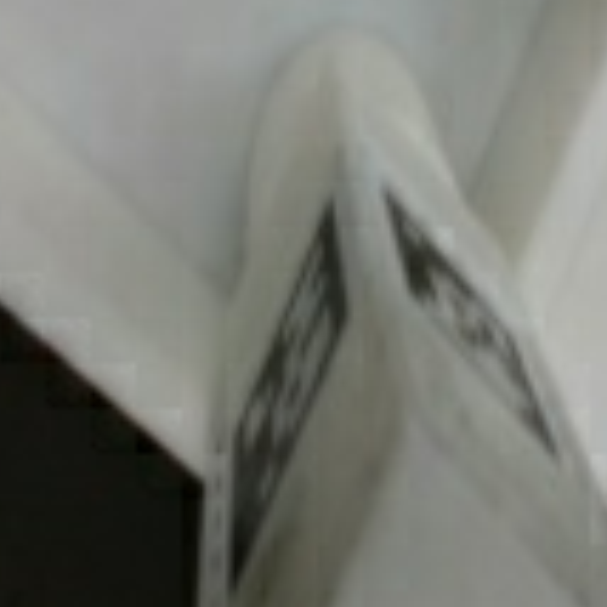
Question: Report the depth value at the surface at (524,507). In centimeters, please. Return JSON.
Answer: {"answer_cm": 6.9}

Question: which of the surface at (297,314) and the surface at (326,25) does the camera see from farther away
Return JSON.
Answer: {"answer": "surface at (326,25)"}

Question: Which has the larger distance to the camera, the surface at (93,150) or the surface at (388,519)? Return JSON.
Answer: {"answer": "surface at (93,150)"}

Question: How far is the surface at (587,399) from me, looking through this camera in centimeters? Return JSON.
Answer: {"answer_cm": 13.4}

Question: Taking depth into account, what's the distance between the surface at (93,150) and the surface at (388,519) in centimeters? Return JSON.
Answer: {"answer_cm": 9.7}

Question: i need the depth for the surface at (241,48)
In centimeters, please. Return JSON.
Answer: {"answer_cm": 14.5}

